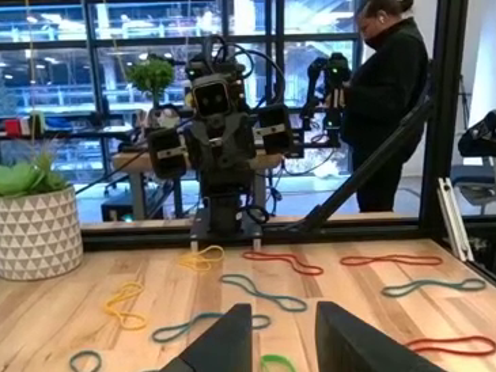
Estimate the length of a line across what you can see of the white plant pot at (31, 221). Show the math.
Physical size ≈ 12.0 cm
Edge pixels: (28, 197), (40, 278)
Size in the image = √((40 − 28)² + (278 − 197)²) = 82 px
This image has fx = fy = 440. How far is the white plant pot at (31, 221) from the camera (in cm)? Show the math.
Distance from the camera = focal length × physical size / size in the image = 440 × 12.0 / 82 = 64.4 cm
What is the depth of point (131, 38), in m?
3.73
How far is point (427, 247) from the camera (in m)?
0.75
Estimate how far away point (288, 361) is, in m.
0.43
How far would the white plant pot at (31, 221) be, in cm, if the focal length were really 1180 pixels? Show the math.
Distance from the camera = focal length × physical size / size in the image = 1180 × 12.0 / 82 = 172.7 cm
